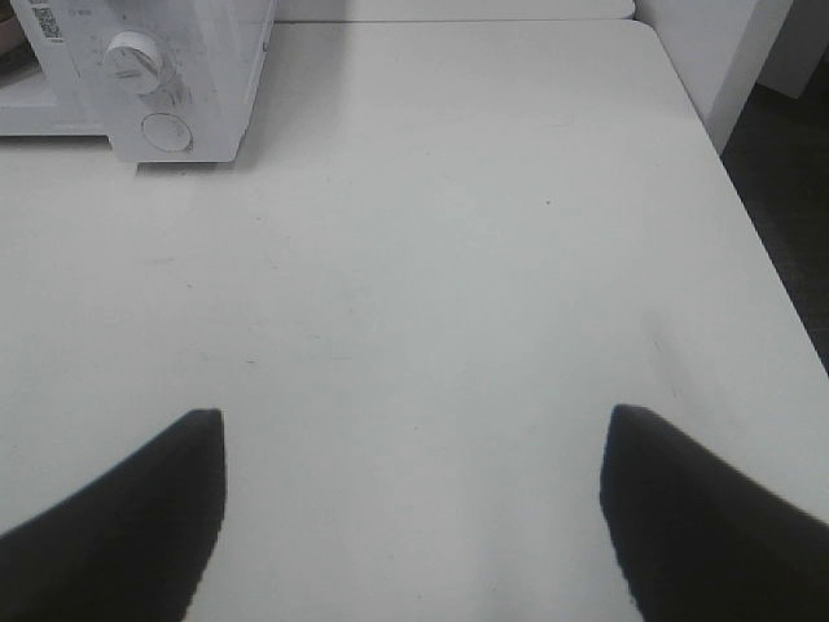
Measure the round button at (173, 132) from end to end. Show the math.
Physical size ≈ 3.6 cm
Edges: (143, 132), (191, 132)
Apparent size = 191 − 143 = 48 px
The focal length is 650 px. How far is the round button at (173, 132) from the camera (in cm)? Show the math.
Distance from the camera = focal length × physical size / apparent size = 650 × 3.6 / 48 = 48.8 cm
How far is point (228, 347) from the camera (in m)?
0.420
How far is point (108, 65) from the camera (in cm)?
42.9
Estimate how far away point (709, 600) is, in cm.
8.5
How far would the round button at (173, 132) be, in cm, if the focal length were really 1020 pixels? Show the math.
Distance from the camera = focal length × physical size / apparent size = 1020 × 3.6 / 48 = 76.5 cm
